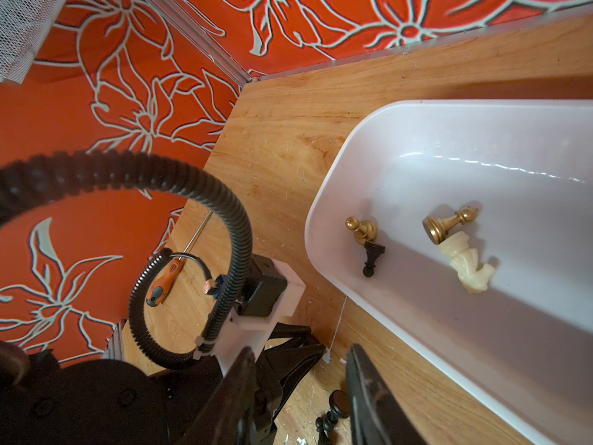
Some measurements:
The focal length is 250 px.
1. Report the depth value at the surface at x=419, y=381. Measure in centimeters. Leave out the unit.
20.1
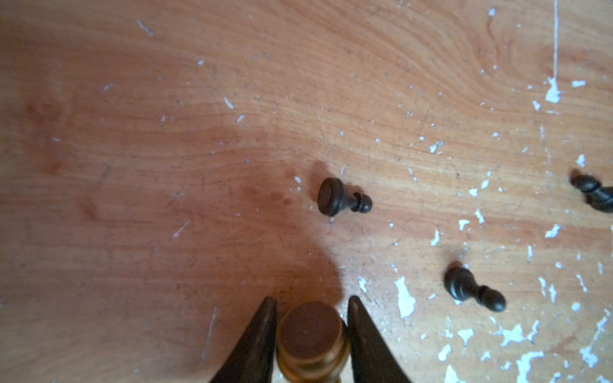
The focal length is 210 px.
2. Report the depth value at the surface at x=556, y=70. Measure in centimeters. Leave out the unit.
12.4
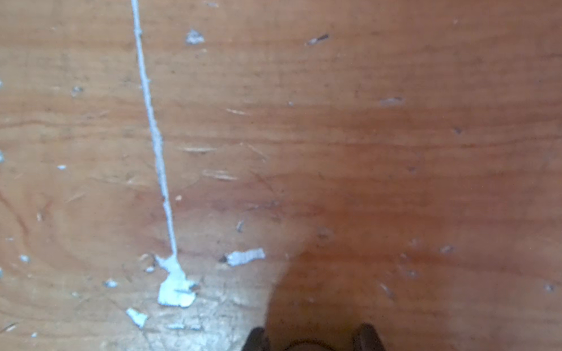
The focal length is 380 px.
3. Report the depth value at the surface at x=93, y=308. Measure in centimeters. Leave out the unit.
11.4
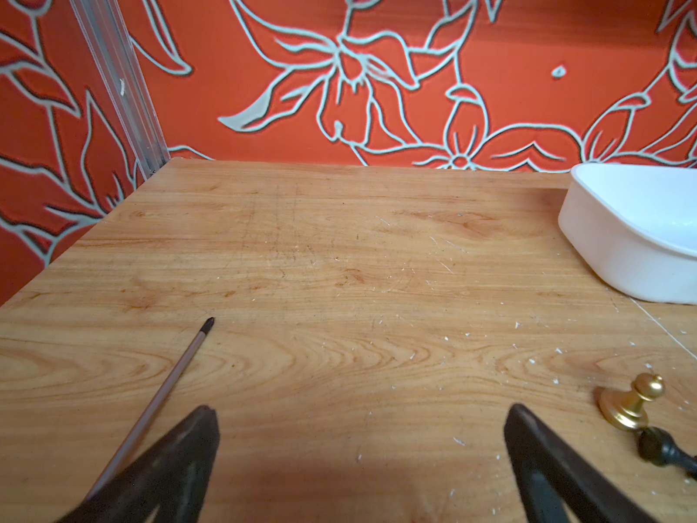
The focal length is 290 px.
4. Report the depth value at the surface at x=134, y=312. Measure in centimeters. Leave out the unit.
24.7
